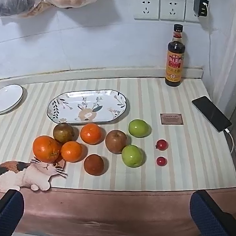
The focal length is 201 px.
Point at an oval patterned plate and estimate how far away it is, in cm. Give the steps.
Location: (60, 107)
Edges: (47, 109), (128, 105)
Size in pixels = sqrt((128 - 47)^2 + (109 - 105)^2) = 81 px
Real size ≈ 28.5 cm
Distance = focal length * real size / size in pixels = 201 * 28.5 / 81 = 70.7 cm
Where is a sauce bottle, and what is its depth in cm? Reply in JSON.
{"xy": [175, 61], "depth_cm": 65.2}
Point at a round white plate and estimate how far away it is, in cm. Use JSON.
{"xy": [5, 98], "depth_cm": 79.2}
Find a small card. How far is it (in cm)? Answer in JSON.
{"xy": [171, 119], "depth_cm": 64.1}
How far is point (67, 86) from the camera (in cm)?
79.9
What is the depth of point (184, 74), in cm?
75.8
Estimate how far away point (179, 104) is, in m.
0.680
